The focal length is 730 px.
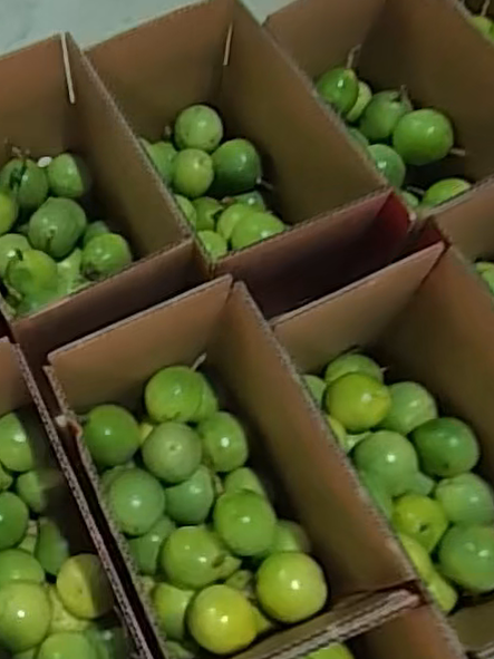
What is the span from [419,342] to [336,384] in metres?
0.09

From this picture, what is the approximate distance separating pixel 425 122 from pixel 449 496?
39.3cm

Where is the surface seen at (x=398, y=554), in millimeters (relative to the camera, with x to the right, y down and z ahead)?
(101, 159, 545)

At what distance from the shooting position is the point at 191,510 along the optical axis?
70.4 cm

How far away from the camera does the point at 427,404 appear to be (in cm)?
75.1

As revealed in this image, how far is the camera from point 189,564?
25.10 inches

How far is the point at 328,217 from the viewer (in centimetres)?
64.4

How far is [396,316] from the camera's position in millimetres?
751

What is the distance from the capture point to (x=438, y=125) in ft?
2.73

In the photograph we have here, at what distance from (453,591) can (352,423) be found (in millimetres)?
169

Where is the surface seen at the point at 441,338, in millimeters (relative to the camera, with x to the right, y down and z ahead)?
(170, 8, 715)

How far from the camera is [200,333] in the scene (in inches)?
25.94

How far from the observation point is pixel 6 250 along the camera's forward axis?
0.75 m

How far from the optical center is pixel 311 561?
657mm

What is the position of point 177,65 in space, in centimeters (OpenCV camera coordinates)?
(-7.9, -28.7, 79.2)
